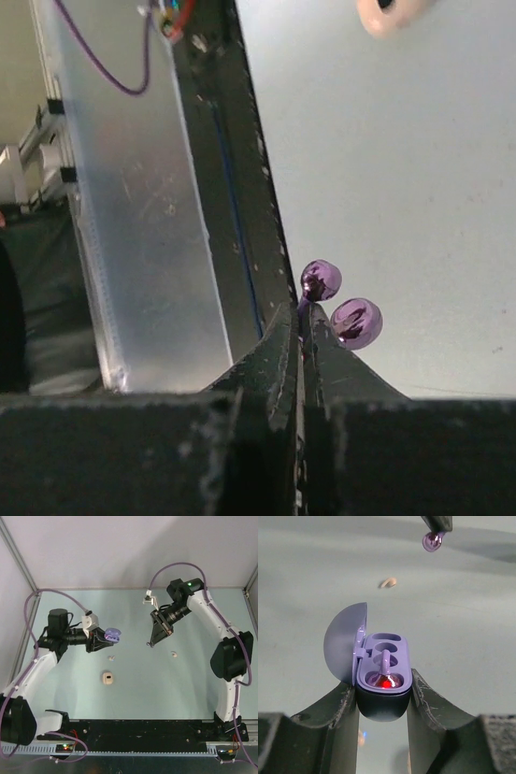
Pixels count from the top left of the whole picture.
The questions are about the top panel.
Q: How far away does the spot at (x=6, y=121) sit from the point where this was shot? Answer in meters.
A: 2.155
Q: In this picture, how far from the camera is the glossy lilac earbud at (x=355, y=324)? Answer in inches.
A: 5.6
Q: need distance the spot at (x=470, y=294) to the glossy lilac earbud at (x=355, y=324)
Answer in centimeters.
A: 18.6
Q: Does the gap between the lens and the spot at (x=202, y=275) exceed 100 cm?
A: no
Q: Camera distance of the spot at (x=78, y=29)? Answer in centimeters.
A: 75.1
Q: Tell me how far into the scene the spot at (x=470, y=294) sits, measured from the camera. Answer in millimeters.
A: 293
